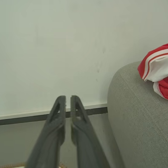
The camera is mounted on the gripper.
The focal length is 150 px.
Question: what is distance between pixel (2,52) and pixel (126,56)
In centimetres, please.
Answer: 53.4 cm.

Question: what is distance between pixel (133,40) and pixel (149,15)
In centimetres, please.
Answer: 10.6 cm.

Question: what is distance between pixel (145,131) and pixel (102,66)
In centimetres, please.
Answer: 41.0 cm.

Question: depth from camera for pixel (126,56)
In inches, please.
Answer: 26.6 in.

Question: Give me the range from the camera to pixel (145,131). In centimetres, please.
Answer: 32.8 cm.

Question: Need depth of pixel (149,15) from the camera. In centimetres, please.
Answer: 60.7 cm.

